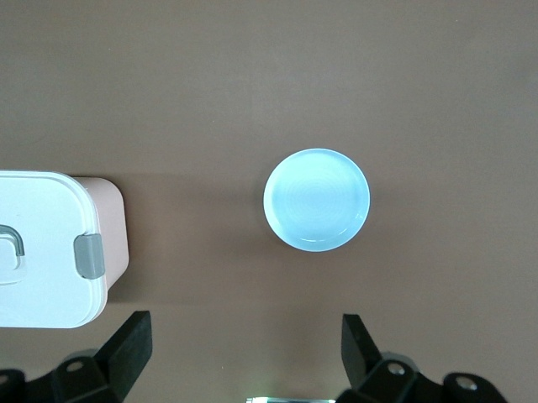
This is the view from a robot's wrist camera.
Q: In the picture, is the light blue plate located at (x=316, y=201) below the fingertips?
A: No.
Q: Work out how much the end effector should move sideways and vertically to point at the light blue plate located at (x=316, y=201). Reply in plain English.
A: The move is 96 millimetres right and 14 millimetres up.
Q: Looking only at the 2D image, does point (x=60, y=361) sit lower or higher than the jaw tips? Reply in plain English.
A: In the 2D image, point (x=60, y=361) appears lower than the jaw tips.
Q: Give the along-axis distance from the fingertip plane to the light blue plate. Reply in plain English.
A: Approx. 422 millimetres.
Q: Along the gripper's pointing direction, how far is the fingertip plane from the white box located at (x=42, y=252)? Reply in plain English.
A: Something like 298 millimetres.
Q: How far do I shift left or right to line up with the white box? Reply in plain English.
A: About 314 millimetres left.
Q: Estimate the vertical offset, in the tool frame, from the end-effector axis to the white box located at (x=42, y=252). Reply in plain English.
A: The TCP, moving up or down in the gripper frame to center on the white box located at (x=42, y=252), needs to go 46 millimetres down.
